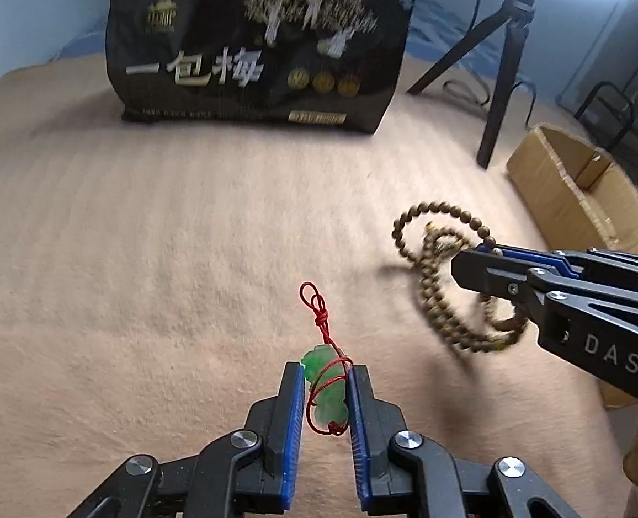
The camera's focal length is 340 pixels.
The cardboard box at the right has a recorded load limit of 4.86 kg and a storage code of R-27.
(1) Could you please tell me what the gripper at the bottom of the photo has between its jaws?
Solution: A green pendant with red cord
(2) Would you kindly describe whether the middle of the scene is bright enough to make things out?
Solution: Yes, the middle of the scene is lit well enough to make things out clearly.
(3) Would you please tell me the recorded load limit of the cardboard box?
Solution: The recorded load limit of the cardboard box is 4.86 kg.
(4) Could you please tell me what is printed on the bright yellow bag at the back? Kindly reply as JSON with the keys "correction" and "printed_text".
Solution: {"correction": "The bag at the back is black, not bright yellow.", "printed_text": "一包梅"}
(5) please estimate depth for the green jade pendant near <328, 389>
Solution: 0.11 m
